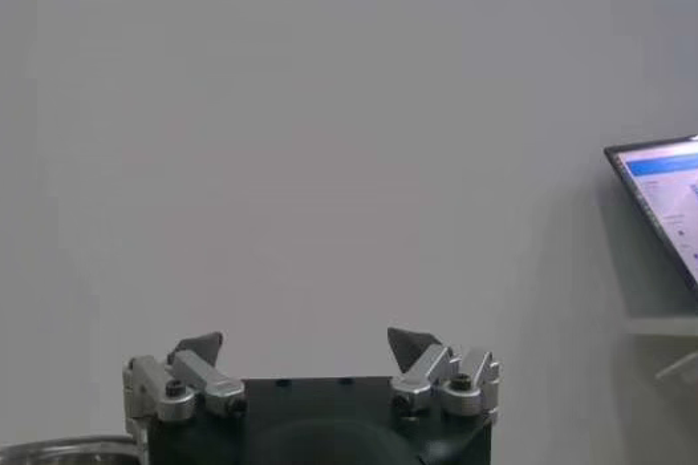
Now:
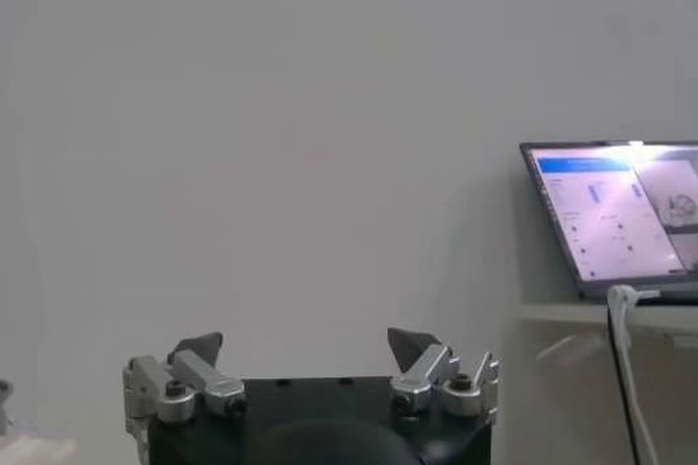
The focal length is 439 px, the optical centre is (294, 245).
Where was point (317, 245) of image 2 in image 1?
[402, 273]
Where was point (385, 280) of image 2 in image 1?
[475, 304]
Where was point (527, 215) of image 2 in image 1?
[620, 223]
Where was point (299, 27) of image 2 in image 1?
[361, 61]
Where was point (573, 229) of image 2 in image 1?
[680, 233]
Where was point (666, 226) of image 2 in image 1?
out of view
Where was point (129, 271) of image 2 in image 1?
[221, 315]
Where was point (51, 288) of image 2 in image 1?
[150, 337]
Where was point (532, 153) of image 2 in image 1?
[620, 157]
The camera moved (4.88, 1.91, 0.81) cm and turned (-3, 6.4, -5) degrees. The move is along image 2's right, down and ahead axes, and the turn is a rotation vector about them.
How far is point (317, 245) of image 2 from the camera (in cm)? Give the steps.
Same point in image 1: (402, 273)
Lens distortion: small
Corrected for the turn = (402, 273) rotated by (3, -6.4, 5) degrees = (349, 257)
Disparity in x = 349 − 317 = 32 px
Pixels from centre = 349 − 294 = 55 px
Depth = (focal length × move right − pixels from centre × move ahead) ÷ disparity = (439 × 4.88 − 55 × 0.81) ÷ 32 = (2142.32 − 44.55) ÷ 32 = 2097.77 ÷ 32 = 65.6 cm
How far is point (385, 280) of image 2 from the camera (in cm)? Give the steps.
Same point in image 1: (475, 304)
Lens distortion: small
Corrected for the turn = (475, 304) rotated by (3, -6.4, 5) degrees = (415, 292)
Disparity in x = 415 − 385 = 30 px
Pixels from centre = 415 − 294 = 121 px
Depth = (focal length × move right − pixels from centre × move ahead) ÷ disparity = (439 × 4.88 − 121 × 0.81) ÷ 30 = (2142.32 − 98.01) ÷ 30 = 2044.31 ÷ 30 = 68.1 cm
